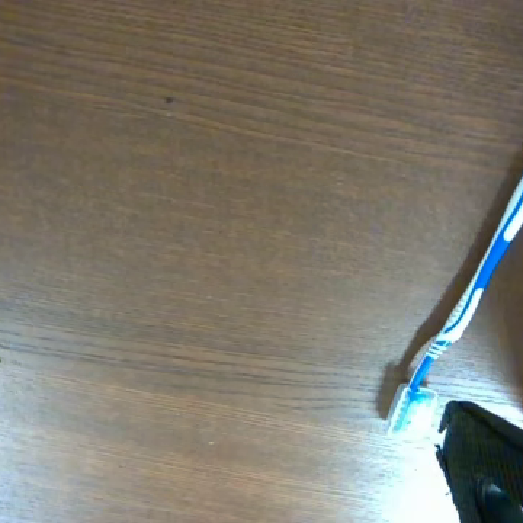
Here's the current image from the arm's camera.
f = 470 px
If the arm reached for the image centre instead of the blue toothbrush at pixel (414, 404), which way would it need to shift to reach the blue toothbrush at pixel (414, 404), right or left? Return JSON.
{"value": "right"}
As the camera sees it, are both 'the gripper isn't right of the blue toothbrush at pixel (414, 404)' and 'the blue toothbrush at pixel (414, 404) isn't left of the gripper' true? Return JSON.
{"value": "yes"}
